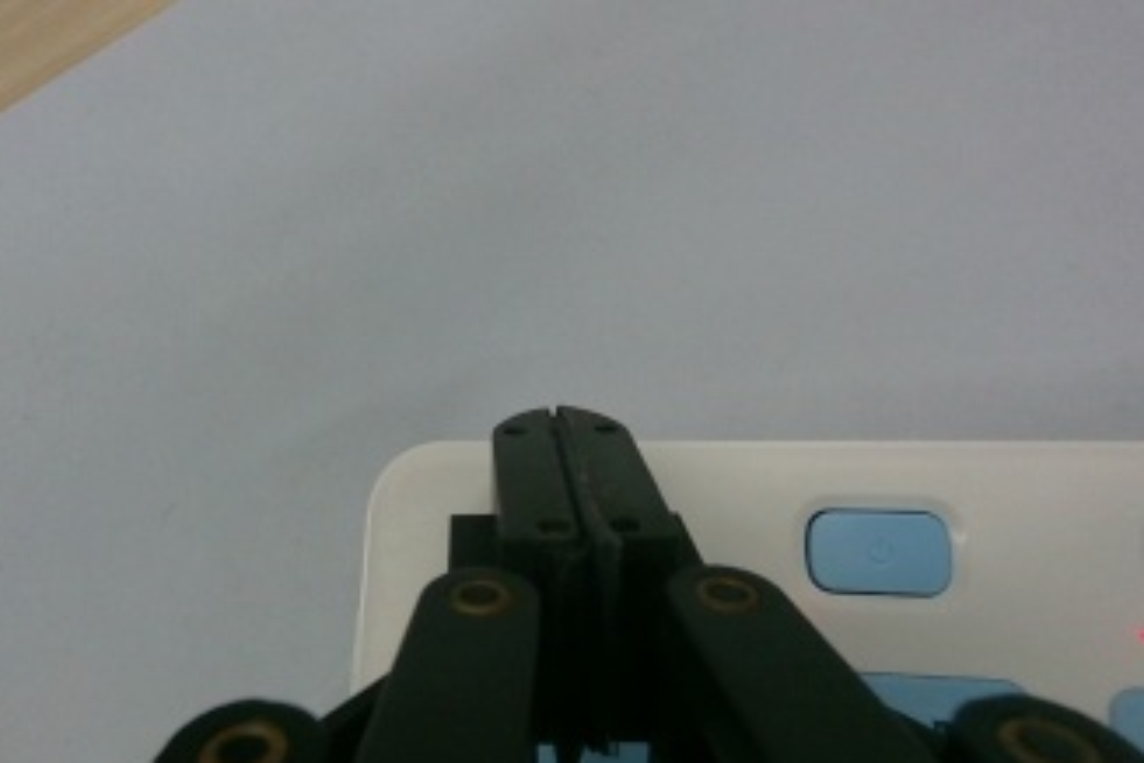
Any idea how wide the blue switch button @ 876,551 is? roughly 1.1 centimeters
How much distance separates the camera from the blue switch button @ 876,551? roughly 10.2 centimeters
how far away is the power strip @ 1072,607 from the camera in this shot roughly 9.6 centimeters
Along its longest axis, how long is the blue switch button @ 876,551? roughly 1.8 centimeters
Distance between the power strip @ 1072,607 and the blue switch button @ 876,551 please roughly 2.4 centimeters
